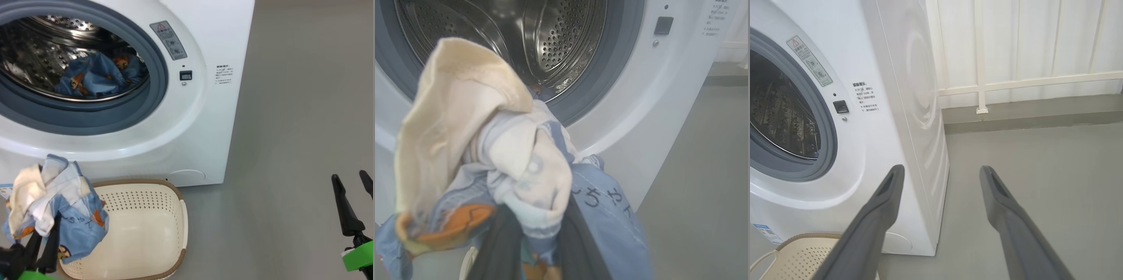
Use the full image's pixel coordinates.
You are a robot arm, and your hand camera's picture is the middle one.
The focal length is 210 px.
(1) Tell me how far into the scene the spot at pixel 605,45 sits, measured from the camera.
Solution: 29.3 centimeters
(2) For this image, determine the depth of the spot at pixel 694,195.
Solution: 61.7 centimeters
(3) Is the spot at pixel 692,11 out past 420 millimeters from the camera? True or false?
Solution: false
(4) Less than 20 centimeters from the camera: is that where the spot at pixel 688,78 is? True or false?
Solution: false
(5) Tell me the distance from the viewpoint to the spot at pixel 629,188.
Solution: 47.4 centimeters
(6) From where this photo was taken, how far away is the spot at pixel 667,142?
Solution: 40.4 centimeters
